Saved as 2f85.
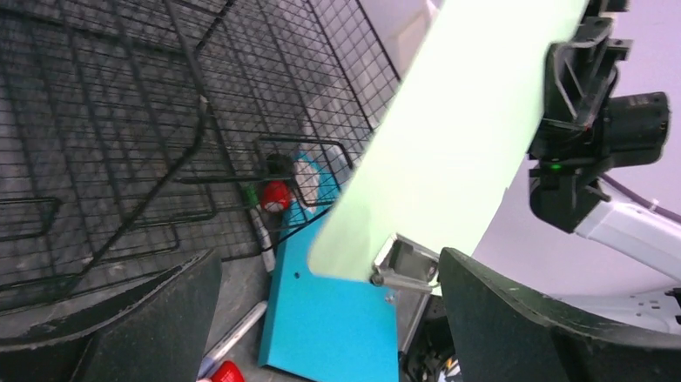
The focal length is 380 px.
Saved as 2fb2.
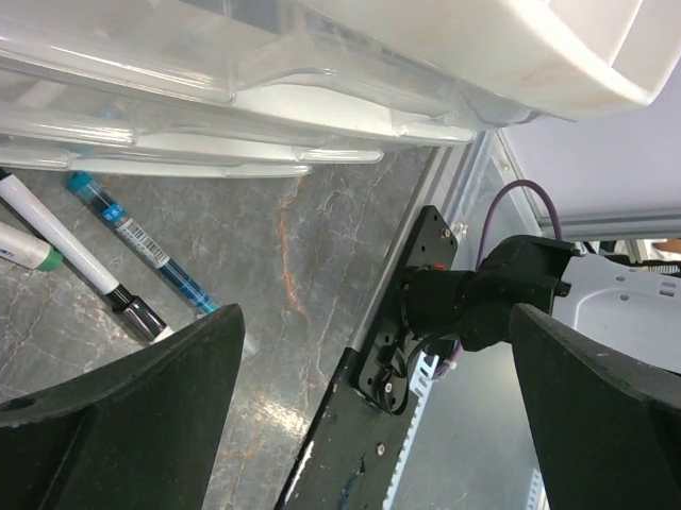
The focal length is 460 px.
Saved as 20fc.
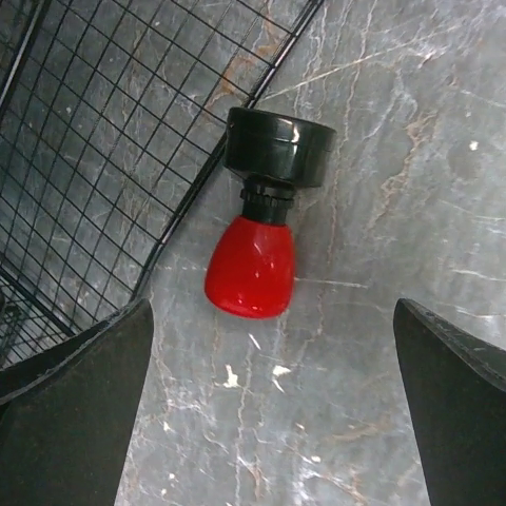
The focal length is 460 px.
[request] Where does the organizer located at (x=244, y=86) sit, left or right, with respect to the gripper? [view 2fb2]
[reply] left
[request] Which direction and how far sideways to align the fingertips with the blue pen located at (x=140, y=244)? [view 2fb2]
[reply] 5.0 inches to the left
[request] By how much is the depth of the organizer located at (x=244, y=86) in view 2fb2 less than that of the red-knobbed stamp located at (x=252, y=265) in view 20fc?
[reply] 1.5 inches
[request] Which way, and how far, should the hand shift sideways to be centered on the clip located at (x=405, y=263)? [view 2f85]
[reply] 1.5 inches to the right
